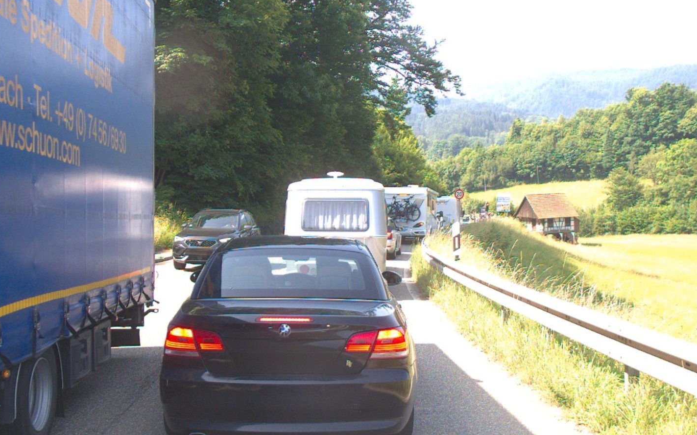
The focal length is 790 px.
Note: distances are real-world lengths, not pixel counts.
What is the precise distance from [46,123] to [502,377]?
4873mm

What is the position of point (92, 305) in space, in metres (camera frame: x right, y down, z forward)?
(-2.00, 0.65, 6.08)

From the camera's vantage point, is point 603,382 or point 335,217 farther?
point 335,217

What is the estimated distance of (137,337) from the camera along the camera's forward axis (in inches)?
356

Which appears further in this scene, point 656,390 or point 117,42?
point 117,42

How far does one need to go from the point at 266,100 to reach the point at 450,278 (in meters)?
30.7

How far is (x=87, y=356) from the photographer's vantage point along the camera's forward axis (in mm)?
6300

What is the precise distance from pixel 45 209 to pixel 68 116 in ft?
2.78

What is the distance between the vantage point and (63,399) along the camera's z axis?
223 inches

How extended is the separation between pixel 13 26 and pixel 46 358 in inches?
83.1

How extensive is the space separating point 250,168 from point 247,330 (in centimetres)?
3309

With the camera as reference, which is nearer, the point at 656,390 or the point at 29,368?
the point at 29,368

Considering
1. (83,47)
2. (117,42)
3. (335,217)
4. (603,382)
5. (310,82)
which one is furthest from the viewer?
(310,82)

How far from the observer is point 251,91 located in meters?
36.8

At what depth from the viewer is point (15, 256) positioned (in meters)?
4.46

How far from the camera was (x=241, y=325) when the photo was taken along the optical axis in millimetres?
4696

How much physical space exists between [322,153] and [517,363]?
3993 cm

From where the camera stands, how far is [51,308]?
5098 mm

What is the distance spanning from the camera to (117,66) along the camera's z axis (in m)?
6.95

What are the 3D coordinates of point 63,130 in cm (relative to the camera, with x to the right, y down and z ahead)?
(-198, -57, 541)

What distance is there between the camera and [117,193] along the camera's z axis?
7.00 m

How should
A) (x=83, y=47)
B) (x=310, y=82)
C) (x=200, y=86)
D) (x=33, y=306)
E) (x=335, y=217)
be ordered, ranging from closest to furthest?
(x=33, y=306)
(x=83, y=47)
(x=335, y=217)
(x=200, y=86)
(x=310, y=82)

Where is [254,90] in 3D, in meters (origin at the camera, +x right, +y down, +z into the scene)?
(-4.57, -5.90, 38.54)
